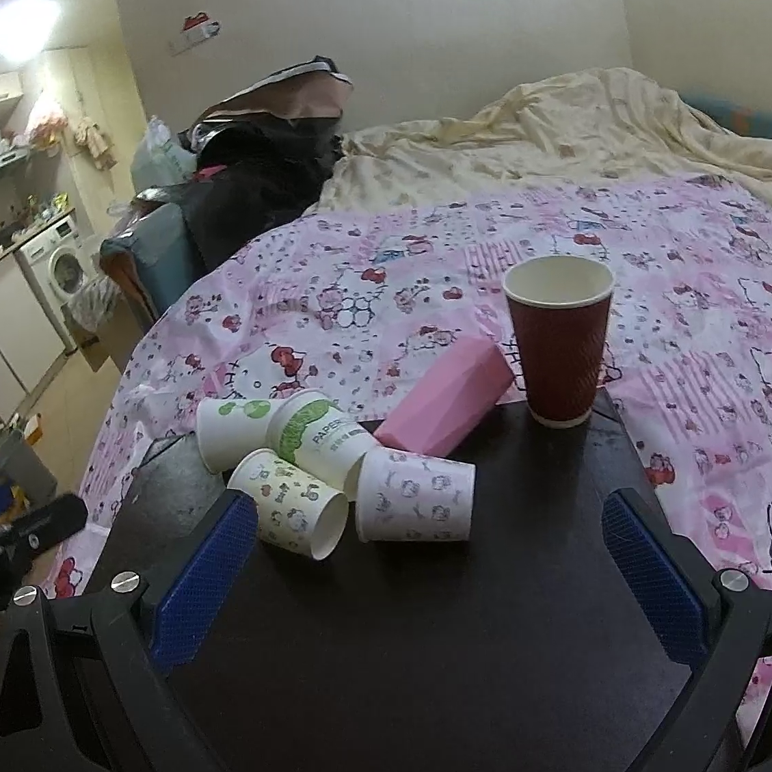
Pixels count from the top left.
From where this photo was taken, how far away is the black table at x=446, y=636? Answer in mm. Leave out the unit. 226
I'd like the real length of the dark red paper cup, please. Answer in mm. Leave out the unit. 146
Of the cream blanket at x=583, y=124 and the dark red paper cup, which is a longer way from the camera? cream blanket
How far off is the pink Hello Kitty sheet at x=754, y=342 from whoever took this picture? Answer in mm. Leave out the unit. 358
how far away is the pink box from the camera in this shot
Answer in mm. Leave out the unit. 328
